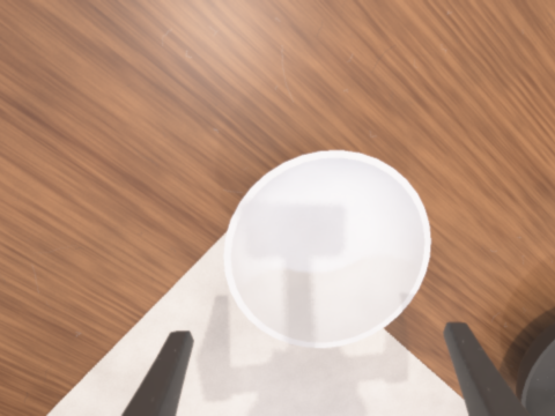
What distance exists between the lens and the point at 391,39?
0.528ft

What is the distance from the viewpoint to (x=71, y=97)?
161 mm

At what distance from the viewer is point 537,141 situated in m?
0.178

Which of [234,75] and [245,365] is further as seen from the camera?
[245,365]

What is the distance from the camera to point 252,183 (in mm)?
175

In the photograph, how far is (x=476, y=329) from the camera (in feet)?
0.682

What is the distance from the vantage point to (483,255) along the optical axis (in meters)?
0.194

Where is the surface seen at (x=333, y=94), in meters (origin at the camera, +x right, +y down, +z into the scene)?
(0.028, -0.057, 0.166)

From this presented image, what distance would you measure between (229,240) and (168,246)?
0.046 meters

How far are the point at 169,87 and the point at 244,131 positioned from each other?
3.9 cm

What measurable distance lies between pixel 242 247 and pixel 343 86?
0.311 ft

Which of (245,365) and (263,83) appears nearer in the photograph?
(263,83)

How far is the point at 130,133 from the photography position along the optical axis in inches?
6.54

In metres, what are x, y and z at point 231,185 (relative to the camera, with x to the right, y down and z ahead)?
(-0.023, -0.012, 0.175)

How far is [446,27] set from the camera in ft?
0.527

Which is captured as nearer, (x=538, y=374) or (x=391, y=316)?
(x=391, y=316)

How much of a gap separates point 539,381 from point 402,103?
219 millimetres
